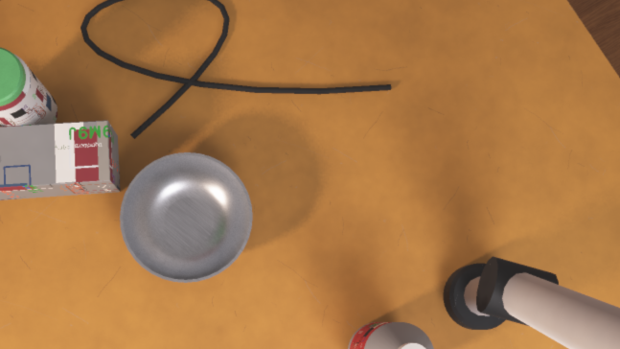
Tell which is farther away: the bowl at pixel [186, 217] or the jar at pixel [7, 88].
a: the bowl b: the jar
a

Tell me how far into the scene point [99, 290] sits, measured from the camera.
a: 25.0 cm b: 46.6 cm c: 86.7 cm
c

Can you tell how far the box at pixel [11, 162] is from the camera?
a: 41.4 cm b: 81.3 cm c: 314.0 cm d: 159.8 cm
b

Work out how far point [575, 197] is from the camera's viewpoint.
a: 47.9 cm b: 24.6 cm c: 93.6 cm
c

which of point [11, 69] and point [178, 255] does the camera see from farther away
a: point [178, 255] b: point [11, 69]
a

What's the z-distance of point [217, 325] from the camera?
a: 87.1 cm b: 177.8 cm
a

